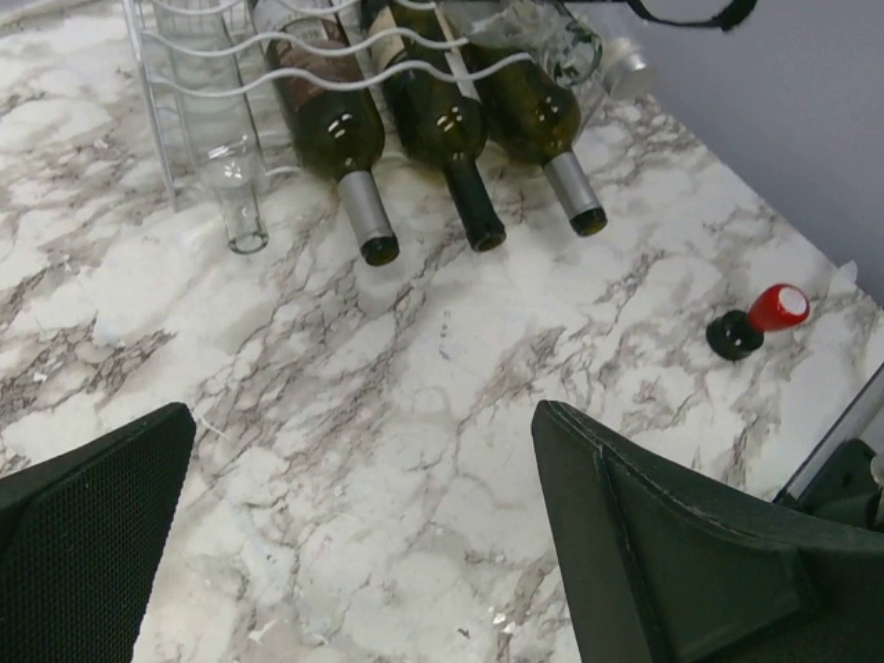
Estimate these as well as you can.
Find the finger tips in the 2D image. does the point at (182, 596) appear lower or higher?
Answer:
lower
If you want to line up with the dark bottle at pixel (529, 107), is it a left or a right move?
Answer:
right
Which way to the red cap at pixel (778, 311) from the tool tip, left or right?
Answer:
right
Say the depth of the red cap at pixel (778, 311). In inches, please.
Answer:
18.0 inches
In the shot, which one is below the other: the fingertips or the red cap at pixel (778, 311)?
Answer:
the fingertips
